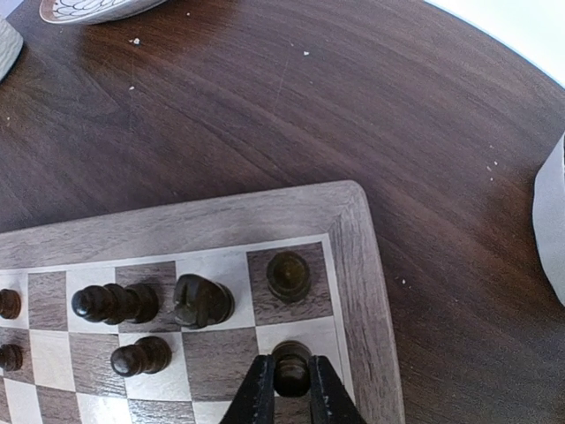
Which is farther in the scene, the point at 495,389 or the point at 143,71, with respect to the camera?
the point at 143,71

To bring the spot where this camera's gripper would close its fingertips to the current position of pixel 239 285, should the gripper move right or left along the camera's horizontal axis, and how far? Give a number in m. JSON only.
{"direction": "left", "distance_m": 0.020}

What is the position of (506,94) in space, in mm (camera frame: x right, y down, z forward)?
(169, -88, 176)

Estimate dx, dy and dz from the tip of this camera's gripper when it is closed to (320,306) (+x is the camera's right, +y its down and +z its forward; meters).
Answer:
(0.011, -0.017, 0.020)

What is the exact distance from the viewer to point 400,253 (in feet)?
0.466

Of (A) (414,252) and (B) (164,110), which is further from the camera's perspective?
(B) (164,110)

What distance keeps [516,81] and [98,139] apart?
0.320 metres

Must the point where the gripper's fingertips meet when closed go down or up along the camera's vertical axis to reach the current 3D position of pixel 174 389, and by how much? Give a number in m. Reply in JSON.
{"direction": "down", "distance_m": 0.019}

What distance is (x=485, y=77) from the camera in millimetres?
181

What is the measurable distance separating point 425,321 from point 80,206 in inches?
8.03

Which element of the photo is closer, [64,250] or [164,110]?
[64,250]

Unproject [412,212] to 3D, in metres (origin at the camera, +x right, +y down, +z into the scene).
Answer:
(0.066, 0.002, 0.149)

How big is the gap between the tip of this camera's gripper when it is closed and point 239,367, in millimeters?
25

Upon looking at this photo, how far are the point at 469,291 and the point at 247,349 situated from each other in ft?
0.380

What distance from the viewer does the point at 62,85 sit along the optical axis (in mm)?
186

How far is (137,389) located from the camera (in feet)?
0.330

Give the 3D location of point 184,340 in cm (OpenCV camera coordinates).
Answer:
(-4.1, 5.2, 10.8)

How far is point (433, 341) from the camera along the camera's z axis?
128 mm

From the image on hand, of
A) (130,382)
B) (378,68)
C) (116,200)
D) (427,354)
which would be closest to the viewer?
(130,382)

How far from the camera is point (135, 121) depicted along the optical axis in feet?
0.556

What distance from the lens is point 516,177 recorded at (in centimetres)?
15.5

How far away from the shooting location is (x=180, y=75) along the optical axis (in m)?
0.180

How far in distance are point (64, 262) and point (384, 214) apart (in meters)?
0.164

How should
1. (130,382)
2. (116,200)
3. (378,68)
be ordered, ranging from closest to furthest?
(130,382) < (116,200) < (378,68)

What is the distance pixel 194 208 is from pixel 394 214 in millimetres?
98

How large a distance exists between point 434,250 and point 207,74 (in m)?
0.174

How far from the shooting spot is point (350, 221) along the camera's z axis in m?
0.123
